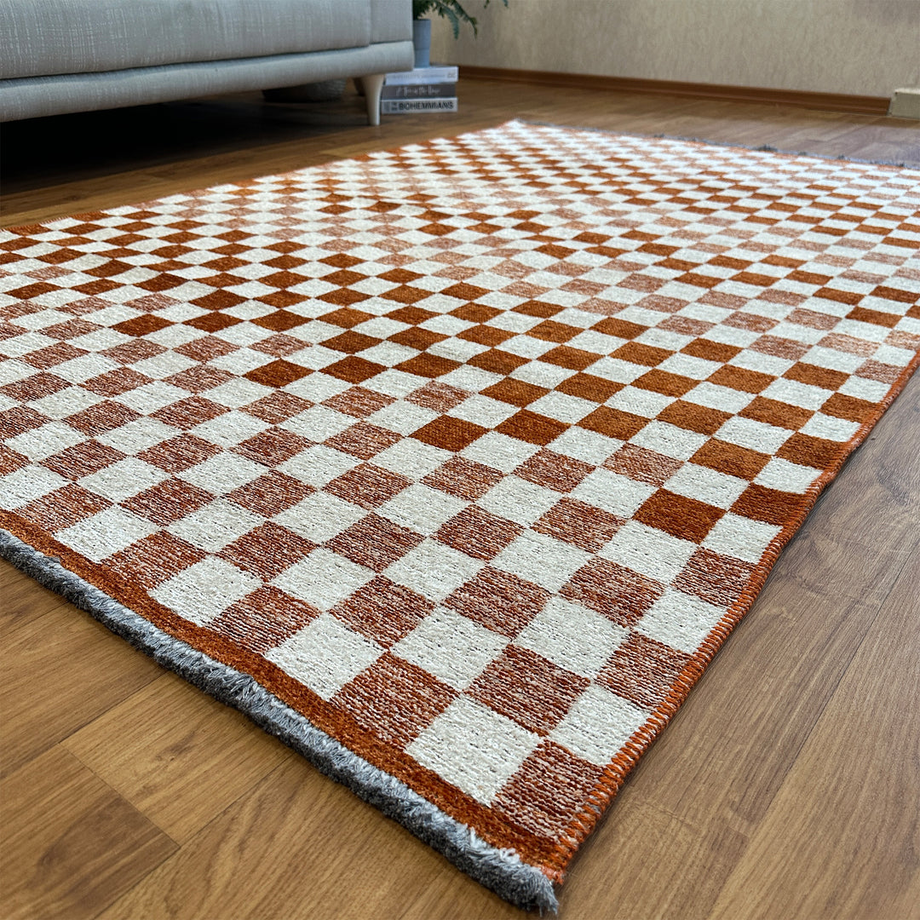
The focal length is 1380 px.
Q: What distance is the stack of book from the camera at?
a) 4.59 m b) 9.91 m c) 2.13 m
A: a)
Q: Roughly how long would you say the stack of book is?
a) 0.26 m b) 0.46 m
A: a)
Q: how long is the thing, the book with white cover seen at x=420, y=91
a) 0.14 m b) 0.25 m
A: b)
